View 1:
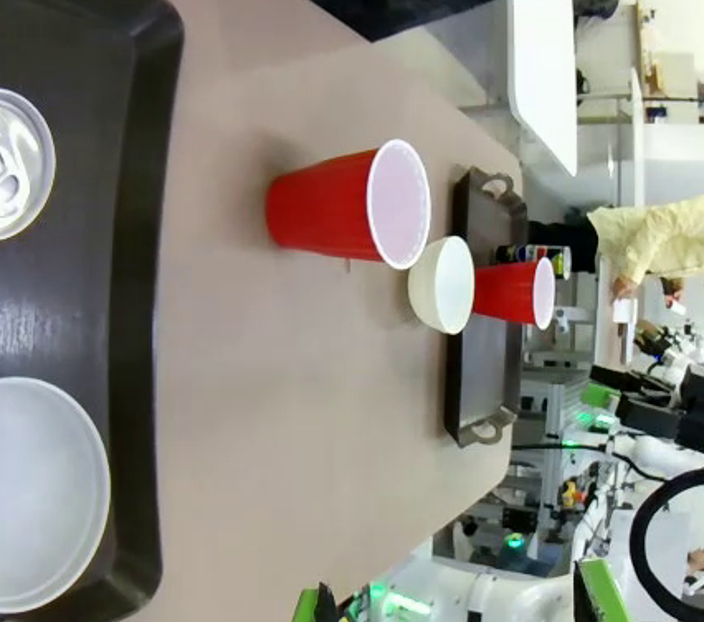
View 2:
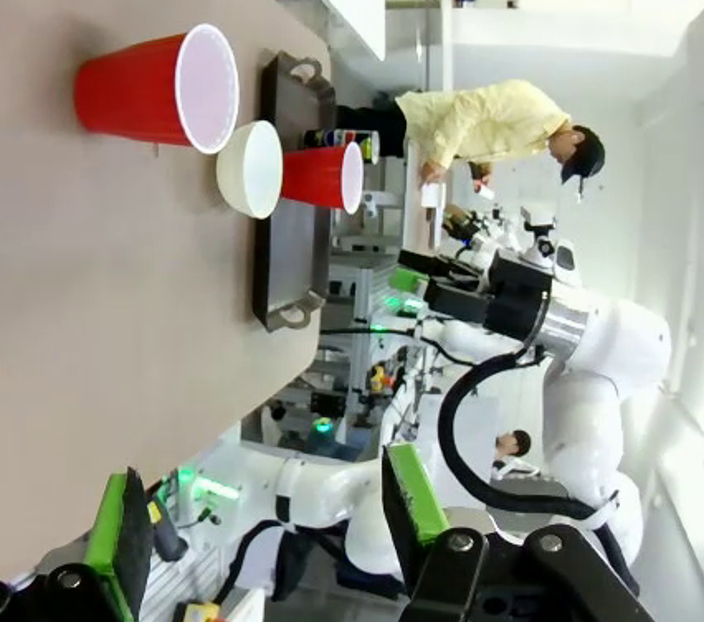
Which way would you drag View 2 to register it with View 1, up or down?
down
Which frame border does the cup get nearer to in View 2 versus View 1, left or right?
left
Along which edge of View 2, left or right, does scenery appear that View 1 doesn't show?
right
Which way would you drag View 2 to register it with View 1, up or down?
down
